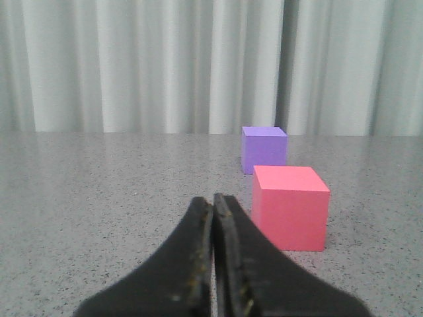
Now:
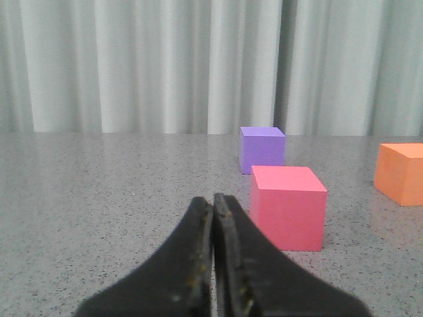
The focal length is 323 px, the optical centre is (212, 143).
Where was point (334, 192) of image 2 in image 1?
[336, 192]
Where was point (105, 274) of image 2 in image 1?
[107, 274]
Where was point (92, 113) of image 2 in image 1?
[94, 113]
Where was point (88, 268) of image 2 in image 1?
[91, 268]
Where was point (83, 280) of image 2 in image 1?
[85, 280]
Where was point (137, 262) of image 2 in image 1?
[139, 262]
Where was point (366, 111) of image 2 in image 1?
[368, 111]
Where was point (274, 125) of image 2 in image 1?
[276, 125]
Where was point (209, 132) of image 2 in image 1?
[211, 132]
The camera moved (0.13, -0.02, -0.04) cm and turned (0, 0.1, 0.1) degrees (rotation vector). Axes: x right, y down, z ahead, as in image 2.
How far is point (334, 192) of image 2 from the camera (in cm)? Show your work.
Same point in image 1: (336, 192)
Lens distortion: small
Corrected for the turn = (336, 192) rotated by (0, -0.1, -0.1) degrees = (335, 192)
Parallax in x = 335 - 334 = 1 px, too small to triangulate
Depth ≈ 42.5 cm
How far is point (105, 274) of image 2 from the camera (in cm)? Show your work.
Same point in image 1: (107, 274)
Lens distortion: small
Corrected for the turn = (107, 274) rotated by (0, -0.1, -0.1) degrees = (107, 274)
Parallax in x = 107 - 105 = 2 px, too small to triangulate
Depth ≈ 26.1 cm
